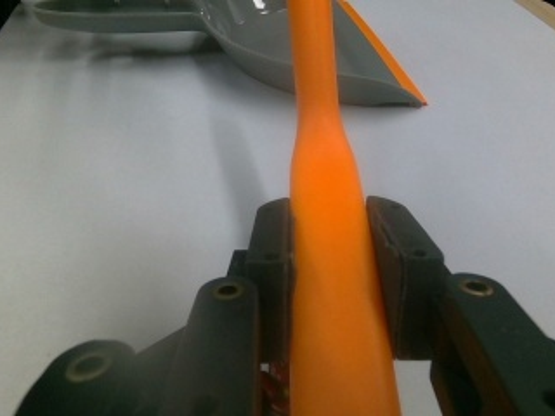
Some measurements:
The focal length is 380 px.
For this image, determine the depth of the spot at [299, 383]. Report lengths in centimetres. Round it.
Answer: ~7 centimetres
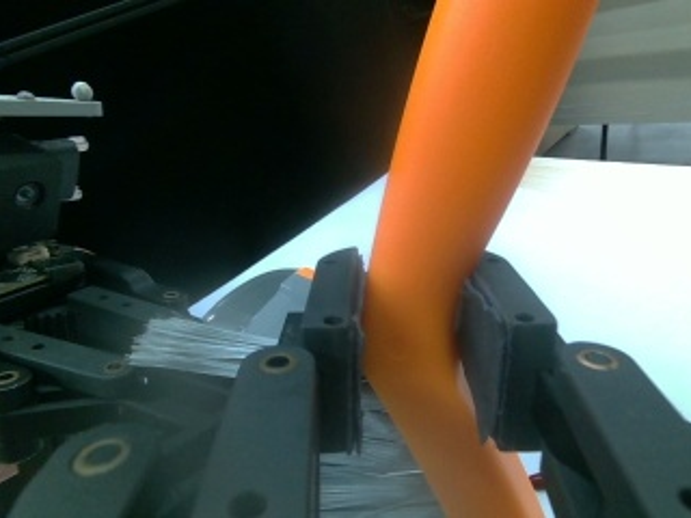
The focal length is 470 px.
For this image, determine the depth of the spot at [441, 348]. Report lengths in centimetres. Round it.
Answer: ~9 centimetres
